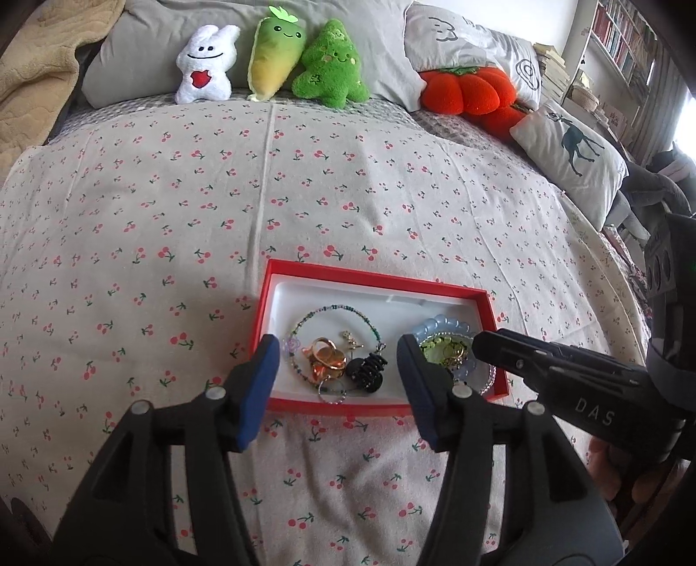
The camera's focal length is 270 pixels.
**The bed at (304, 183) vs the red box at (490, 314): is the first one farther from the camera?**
yes

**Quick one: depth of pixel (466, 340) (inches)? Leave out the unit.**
7.3

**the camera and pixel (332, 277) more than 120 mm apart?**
yes

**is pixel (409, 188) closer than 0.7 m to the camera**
yes

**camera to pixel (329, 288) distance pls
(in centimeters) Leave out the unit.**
18.9

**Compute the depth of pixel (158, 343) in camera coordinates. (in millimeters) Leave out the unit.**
165

